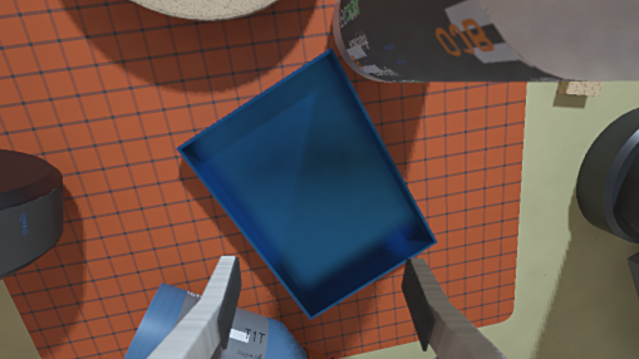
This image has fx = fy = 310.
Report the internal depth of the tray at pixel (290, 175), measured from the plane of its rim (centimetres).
1.5
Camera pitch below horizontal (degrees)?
70
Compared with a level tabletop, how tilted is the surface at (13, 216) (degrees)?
69
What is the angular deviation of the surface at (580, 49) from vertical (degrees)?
0
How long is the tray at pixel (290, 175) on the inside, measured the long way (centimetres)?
12.4
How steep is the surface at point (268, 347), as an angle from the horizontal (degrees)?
65
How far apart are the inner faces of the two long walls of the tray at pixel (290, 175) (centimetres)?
8.7
